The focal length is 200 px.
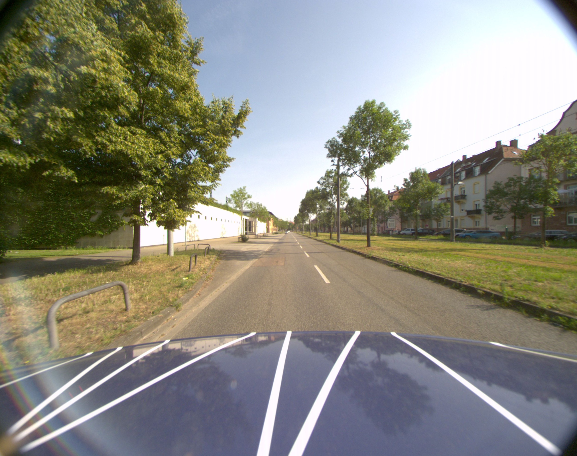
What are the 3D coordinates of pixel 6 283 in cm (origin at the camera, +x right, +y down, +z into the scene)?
(-892, 167, 638)

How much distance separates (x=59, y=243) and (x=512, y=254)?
30932 millimetres

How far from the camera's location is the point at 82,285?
599 cm

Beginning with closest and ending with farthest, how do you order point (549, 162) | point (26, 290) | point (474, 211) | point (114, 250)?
point (26, 290) → point (549, 162) → point (114, 250) → point (474, 211)

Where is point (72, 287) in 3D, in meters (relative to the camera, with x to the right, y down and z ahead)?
(-6.06, 1.60, 5.66)

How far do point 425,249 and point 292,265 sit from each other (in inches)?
394

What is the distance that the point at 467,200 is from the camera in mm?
42430

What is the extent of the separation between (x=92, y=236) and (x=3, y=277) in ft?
36.7

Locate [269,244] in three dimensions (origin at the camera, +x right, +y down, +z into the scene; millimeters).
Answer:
(-2354, 1690, 23511)

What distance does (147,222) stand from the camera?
7827 mm

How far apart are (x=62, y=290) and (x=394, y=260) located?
35.9 ft

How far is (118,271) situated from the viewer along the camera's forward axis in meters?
7.77

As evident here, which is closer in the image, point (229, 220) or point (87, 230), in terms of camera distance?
point (87, 230)

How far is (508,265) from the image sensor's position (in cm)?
773

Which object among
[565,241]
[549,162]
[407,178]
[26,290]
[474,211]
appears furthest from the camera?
[474,211]

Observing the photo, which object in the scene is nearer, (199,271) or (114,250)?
(199,271)

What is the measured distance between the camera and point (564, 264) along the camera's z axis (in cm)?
787

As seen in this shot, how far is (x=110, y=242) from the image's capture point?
16.6 m

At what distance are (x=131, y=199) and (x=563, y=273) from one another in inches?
550

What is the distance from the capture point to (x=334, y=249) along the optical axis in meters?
15.6

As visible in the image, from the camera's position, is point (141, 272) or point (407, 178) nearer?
point (141, 272)

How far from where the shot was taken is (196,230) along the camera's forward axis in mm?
27999

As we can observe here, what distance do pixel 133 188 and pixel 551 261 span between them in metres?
16.8
